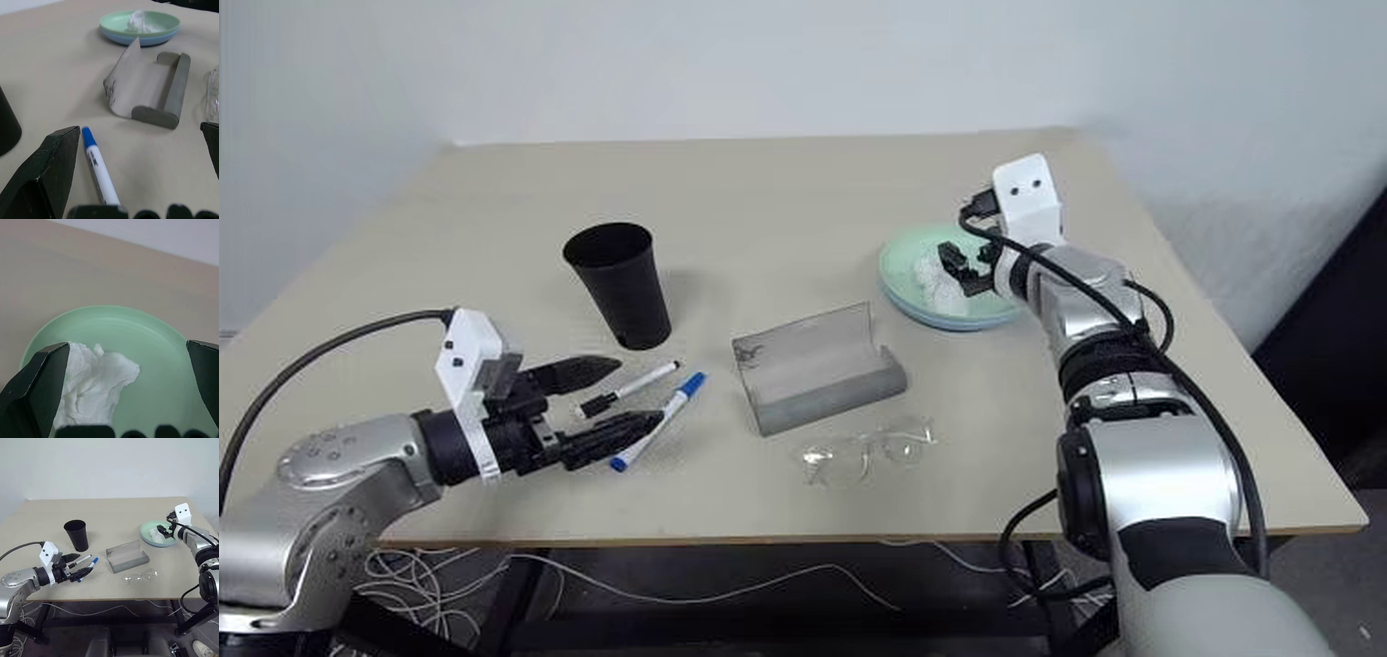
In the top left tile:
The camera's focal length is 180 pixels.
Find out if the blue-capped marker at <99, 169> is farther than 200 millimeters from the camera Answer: No
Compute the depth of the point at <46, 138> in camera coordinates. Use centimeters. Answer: 7.8 centimeters
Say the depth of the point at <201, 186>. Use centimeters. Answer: 13.3 centimeters
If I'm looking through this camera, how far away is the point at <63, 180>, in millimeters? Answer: 75 millimeters
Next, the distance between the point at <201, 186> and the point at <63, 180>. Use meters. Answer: 0.112 meters
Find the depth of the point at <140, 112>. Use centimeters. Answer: 18.0 centimeters
